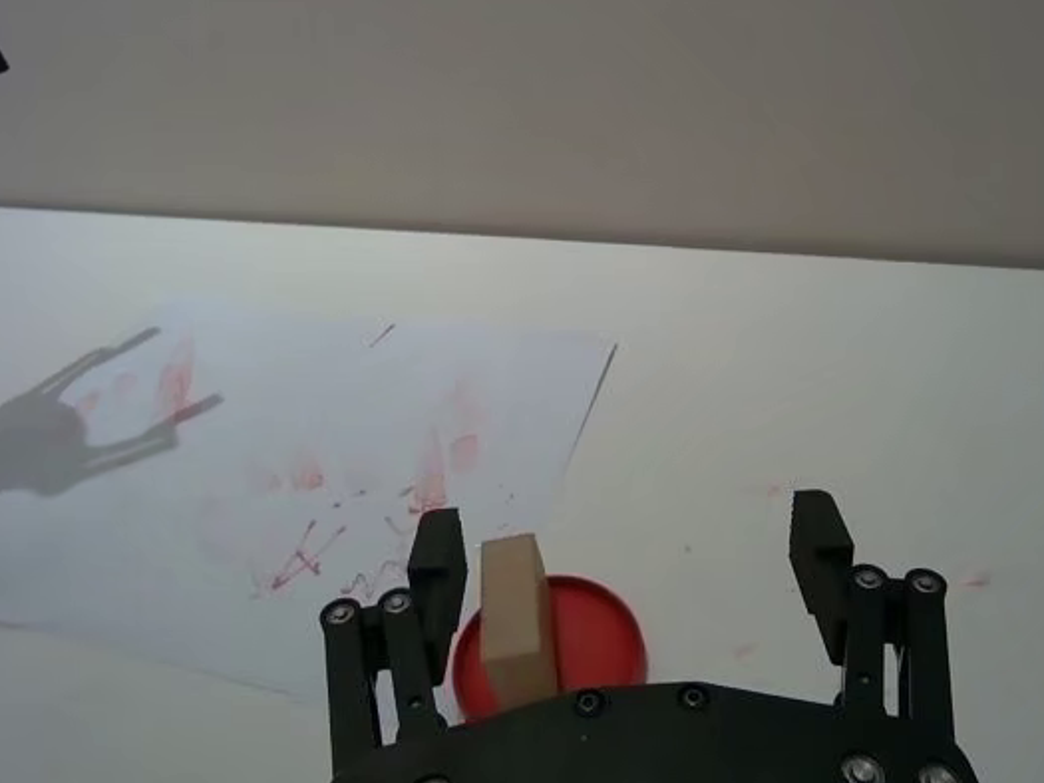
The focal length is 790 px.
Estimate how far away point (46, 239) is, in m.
0.563
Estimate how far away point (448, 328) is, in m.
0.442
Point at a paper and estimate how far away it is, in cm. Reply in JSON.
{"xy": [329, 442], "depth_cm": 37.4}
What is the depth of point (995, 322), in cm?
40.2
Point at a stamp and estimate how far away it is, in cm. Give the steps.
Location: (516, 615)
Edges: (482, 624), (548, 617)
Size in pixels = sqrt((548 - 482)^2 + (624 - 617)^2) = 66 px
True size ≈ 2.0 cm
Distance from the camera = focal length * true size / size in pixels = 790 * 2.0 / 66 = 23.9 cm
